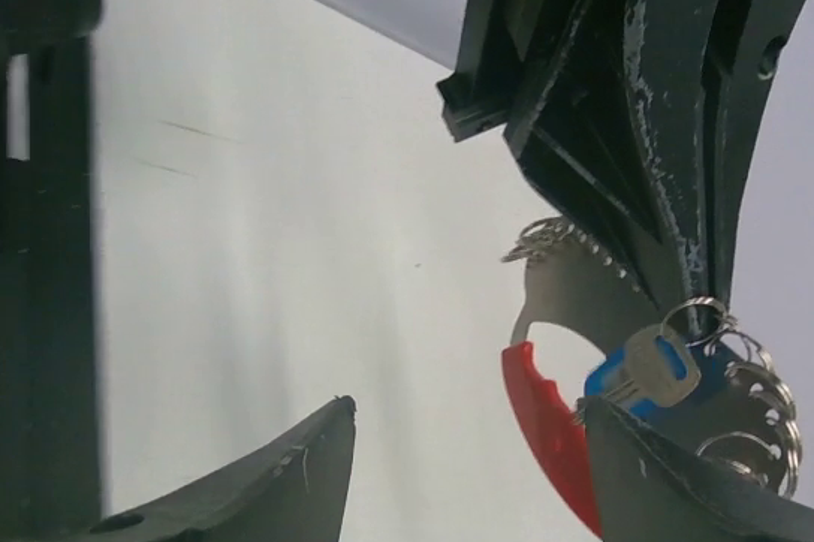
Comparing distances from the fingertips to the red tag at <545, 425> and to the key at <654, 367>, the shorter one belongs to the key.
